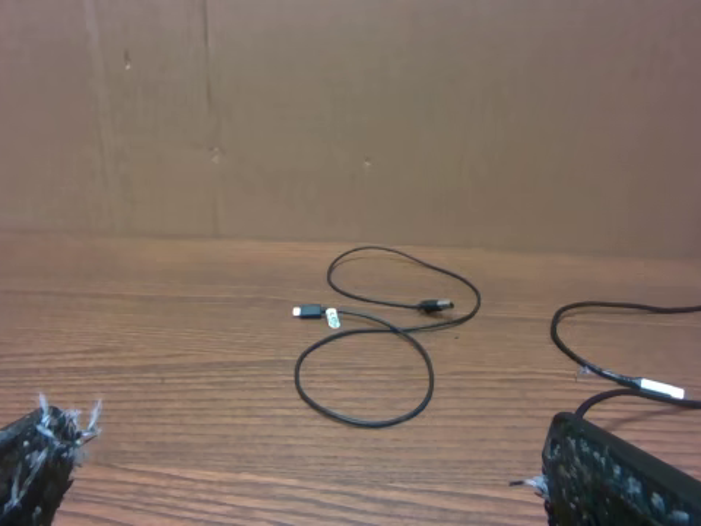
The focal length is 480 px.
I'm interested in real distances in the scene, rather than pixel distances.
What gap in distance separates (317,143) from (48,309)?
0.351 metres

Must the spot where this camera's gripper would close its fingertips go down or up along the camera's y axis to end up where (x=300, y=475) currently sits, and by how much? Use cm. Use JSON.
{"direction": "down", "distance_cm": 10.1}

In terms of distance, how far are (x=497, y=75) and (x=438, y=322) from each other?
0.963 ft

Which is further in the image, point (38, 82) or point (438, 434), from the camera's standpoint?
point (38, 82)

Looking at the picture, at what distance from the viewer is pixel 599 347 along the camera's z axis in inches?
17.48

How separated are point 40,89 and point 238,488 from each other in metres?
0.541

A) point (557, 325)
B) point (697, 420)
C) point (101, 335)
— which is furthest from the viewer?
point (557, 325)

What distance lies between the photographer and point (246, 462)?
306mm

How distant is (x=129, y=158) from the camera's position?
1.936 ft

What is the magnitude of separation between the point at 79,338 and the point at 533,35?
0.561 metres

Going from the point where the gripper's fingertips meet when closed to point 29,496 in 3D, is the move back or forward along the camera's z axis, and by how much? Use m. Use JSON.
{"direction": "back", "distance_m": 0.021}

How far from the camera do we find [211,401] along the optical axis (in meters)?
0.356

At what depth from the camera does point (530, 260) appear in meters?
0.603

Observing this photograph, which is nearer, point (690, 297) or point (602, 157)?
point (690, 297)

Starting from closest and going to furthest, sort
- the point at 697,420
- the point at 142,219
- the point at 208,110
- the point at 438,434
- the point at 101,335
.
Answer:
the point at 438,434 < the point at 697,420 < the point at 101,335 < the point at 208,110 < the point at 142,219

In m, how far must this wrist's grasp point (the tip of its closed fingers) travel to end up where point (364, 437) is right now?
0.253

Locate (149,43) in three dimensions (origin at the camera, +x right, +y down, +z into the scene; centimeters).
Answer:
(-23.4, -25.6, 53.3)

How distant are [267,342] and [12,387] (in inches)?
8.14

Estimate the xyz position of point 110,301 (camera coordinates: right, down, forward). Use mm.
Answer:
(-249, 40, 475)

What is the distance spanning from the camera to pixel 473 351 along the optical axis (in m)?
0.429

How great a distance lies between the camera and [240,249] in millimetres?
602

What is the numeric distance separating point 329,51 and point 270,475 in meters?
0.447

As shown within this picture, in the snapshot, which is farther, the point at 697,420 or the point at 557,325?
the point at 557,325

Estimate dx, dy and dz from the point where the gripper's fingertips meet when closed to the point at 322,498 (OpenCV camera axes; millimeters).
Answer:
(-10, 108, 191)

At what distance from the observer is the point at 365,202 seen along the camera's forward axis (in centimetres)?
61.3

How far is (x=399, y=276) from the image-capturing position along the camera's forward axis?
21.74 inches

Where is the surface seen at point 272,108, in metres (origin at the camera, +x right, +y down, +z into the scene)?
(-0.094, -0.186, 0.565)
